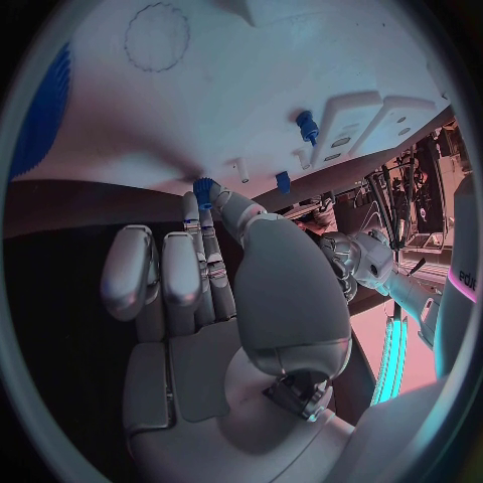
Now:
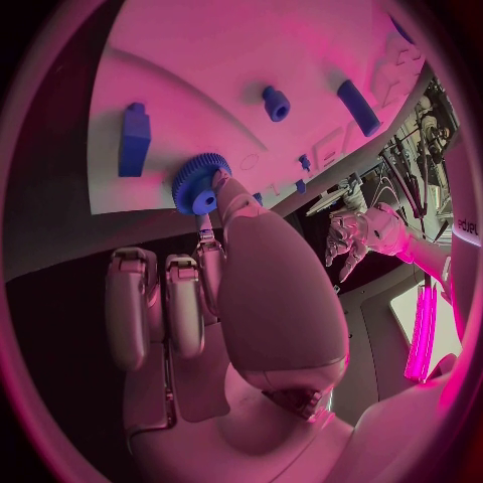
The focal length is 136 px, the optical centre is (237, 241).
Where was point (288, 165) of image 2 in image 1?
[274, 122]
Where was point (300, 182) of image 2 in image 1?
[283, 176]
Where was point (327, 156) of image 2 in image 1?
[337, 142]
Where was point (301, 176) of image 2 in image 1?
[287, 165]
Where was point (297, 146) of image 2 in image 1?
[307, 70]
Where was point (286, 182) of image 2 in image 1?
[262, 167]
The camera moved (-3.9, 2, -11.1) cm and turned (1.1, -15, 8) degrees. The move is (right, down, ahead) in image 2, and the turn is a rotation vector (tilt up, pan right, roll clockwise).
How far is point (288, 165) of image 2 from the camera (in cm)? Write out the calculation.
Same point in image 1: (274, 122)
Lens distortion: too large to triangulate
Depth by eye ≈ 18.7 cm
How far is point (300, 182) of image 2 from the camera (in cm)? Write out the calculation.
Same point in image 1: (283, 176)
Lens distortion: too large to triangulate
Depth by eye ≈ 27.1 cm
